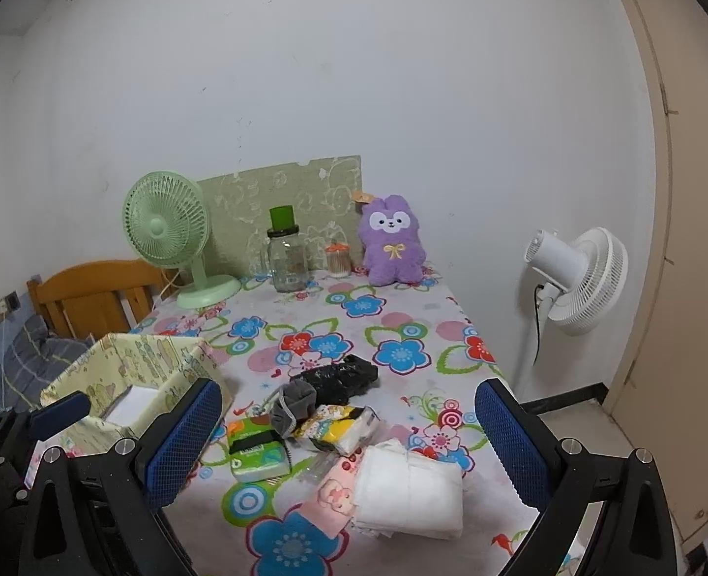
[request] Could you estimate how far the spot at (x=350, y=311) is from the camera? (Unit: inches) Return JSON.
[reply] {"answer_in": 22.1}
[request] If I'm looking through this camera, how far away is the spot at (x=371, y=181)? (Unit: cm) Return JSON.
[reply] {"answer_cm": 72.2}
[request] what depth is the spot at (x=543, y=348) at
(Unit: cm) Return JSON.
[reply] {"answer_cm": 91.6}
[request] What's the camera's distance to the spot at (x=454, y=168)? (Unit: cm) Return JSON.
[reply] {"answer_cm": 70.3}
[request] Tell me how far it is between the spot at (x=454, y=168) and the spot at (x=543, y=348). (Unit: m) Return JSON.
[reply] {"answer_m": 0.701}
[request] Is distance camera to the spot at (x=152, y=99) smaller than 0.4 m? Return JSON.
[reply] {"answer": false}
